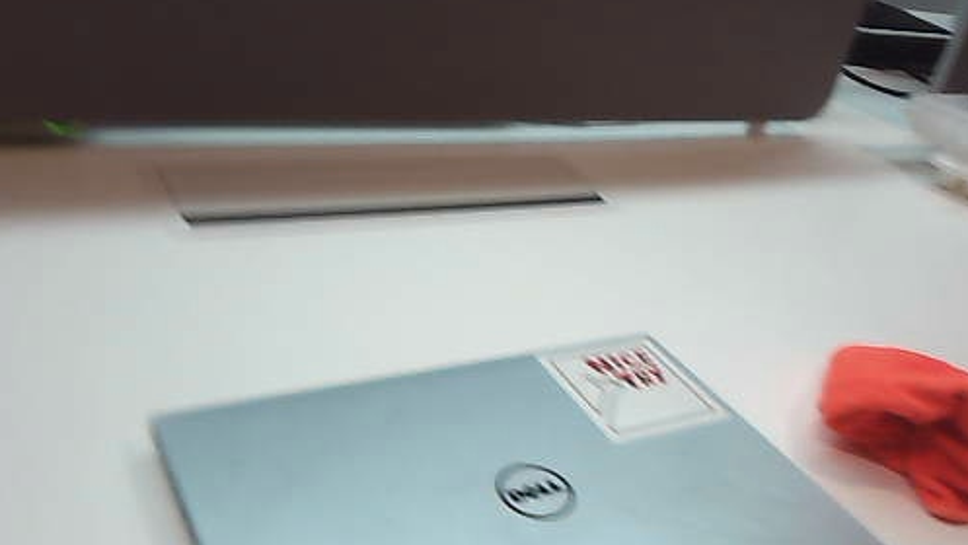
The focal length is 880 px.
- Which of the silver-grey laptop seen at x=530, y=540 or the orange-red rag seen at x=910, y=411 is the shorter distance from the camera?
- The silver-grey laptop.
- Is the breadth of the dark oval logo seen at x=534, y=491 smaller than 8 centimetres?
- Yep.
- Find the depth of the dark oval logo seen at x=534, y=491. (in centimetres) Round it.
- Looks like 46 centimetres.
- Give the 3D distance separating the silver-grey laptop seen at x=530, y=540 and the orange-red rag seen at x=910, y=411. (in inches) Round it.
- They're about 10 inches apart.
